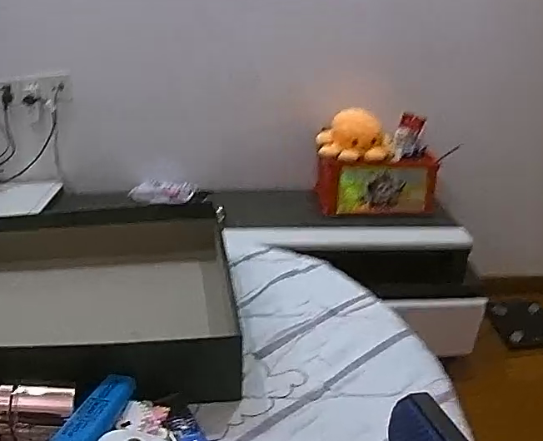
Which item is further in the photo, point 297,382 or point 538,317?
point 538,317

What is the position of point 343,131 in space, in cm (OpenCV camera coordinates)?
(19.5, -23.6, 134.4)

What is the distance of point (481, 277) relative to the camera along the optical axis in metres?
1.758

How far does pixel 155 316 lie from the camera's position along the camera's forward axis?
0.429 metres

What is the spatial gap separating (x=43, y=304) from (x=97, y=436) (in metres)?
0.212

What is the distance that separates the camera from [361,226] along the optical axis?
53.07 inches

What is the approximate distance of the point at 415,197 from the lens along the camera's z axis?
139.8 centimetres

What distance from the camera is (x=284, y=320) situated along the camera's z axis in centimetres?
42.8

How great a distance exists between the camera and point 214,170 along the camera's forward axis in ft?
5.104

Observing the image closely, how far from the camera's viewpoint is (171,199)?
144.9 centimetres

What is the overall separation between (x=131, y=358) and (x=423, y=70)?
140.7 centimetres

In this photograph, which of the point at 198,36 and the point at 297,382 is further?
the point at 198,36

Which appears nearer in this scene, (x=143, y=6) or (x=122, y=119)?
(x=143, y=6)

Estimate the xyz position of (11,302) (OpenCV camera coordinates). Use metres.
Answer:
(-0.244, 0.077, 0.437)

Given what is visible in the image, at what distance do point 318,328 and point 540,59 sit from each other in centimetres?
150.6

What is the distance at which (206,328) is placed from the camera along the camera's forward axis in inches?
16.46

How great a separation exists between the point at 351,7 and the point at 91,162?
917 millimetres

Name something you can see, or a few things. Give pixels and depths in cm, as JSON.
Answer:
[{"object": "rose-gold case", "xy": [35, 407], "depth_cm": 27.5}, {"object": "blue highlighter", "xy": [85, 432], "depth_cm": 25.7}, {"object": "orange plush toy", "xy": [356, 136], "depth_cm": 133.2}]
